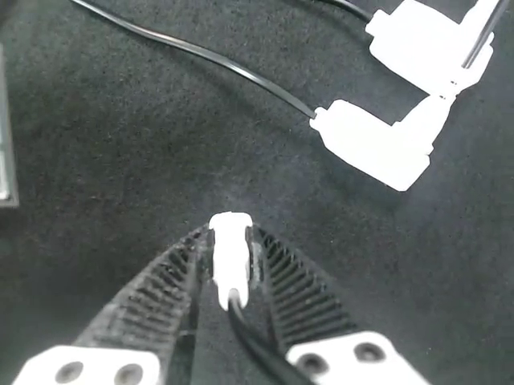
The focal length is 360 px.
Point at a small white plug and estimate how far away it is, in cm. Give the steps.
Location: (231, 269)
Edge pixels: (212, 261), (250, 261)
Size in pixels = 250 − 212 = 38 px
Actual size ≈ 1.3 cm
Depth = focal length × actual size / size in pixels = 360 × 1.3 / 38 = 12.3 cm
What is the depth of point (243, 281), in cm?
11.7
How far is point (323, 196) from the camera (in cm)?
19.5
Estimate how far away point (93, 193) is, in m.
0.19
